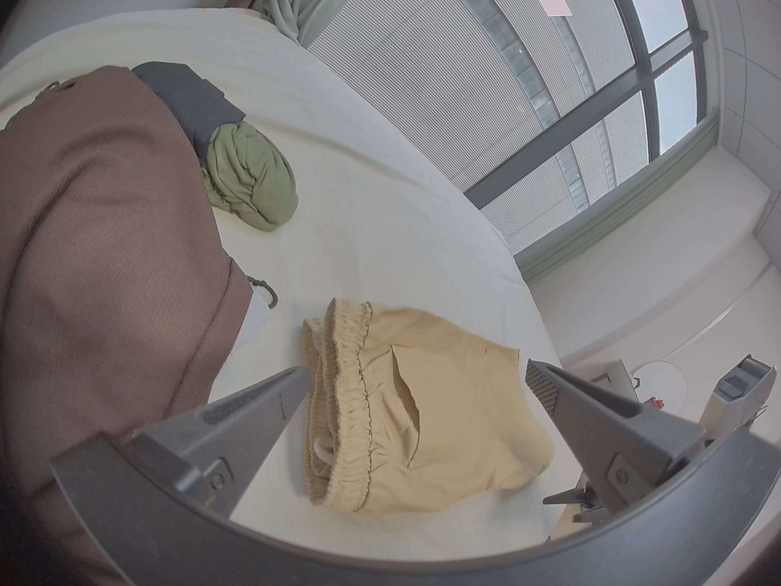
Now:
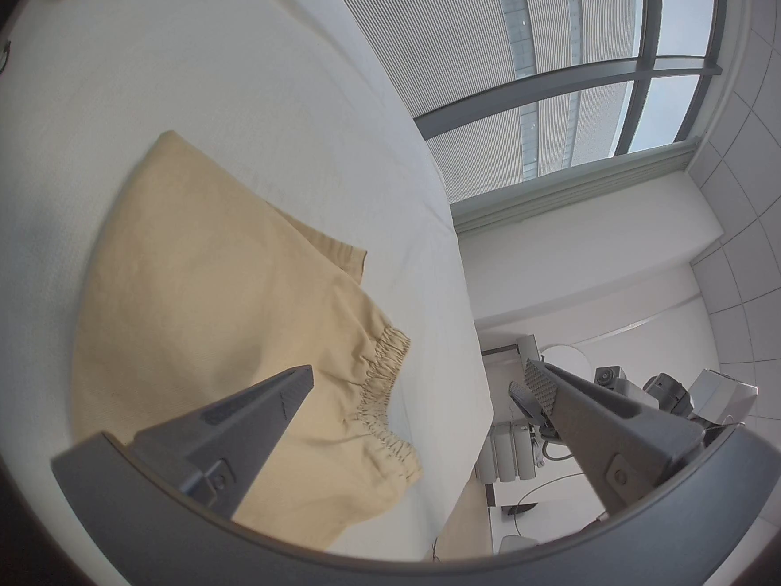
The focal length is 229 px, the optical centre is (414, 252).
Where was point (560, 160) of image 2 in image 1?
[605, 182]
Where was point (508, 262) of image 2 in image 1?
[581, 294]
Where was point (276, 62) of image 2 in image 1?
[406, 229]
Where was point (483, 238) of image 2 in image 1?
[551, 279]
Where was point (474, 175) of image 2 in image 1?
[530, 223]
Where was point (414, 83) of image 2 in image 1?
[460, 163]
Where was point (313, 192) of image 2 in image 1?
[454, 309]
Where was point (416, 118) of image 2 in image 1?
[467, 193]
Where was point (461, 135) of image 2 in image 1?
[510, 194]
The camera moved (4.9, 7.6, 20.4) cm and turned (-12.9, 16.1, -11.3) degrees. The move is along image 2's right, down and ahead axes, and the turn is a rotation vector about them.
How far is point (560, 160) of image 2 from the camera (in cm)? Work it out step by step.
Same point in image 1: (605, 182)
Lens distortion: too large to triangulate
Depth ~ 158.3 cm
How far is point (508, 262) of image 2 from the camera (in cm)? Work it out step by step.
Same point in image 1: (581, 294)
Lens distortion: too large to triangulate
Depth ~ 189.4 cm
